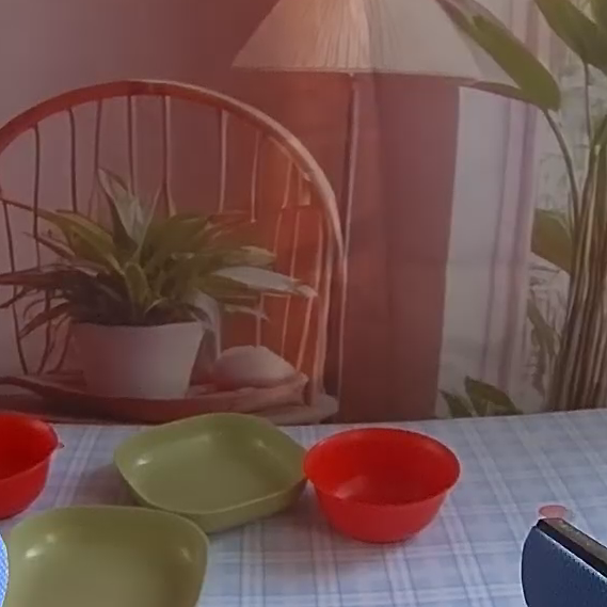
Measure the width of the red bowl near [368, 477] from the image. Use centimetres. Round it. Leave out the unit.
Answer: 11
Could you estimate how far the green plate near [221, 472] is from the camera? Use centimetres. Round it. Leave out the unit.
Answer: 68
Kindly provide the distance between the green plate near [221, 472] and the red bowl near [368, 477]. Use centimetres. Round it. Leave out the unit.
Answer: 13
